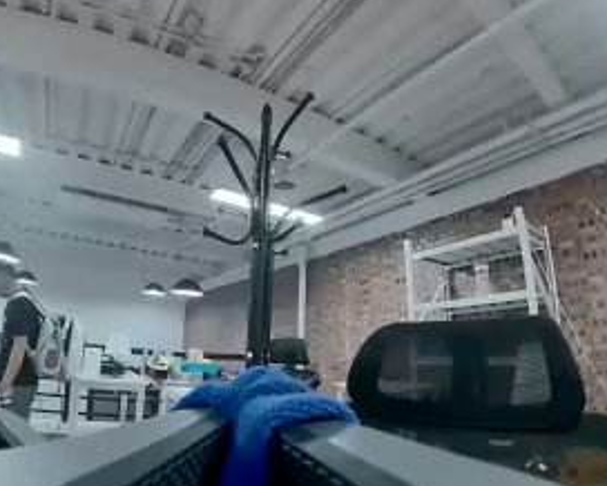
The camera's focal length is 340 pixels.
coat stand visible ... yes
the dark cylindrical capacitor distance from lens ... no dark cylindrical capacitor visible
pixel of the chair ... column 492, row 375
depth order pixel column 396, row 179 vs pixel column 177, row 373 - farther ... pixel column 396, row 179
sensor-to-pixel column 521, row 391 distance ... 43 cm
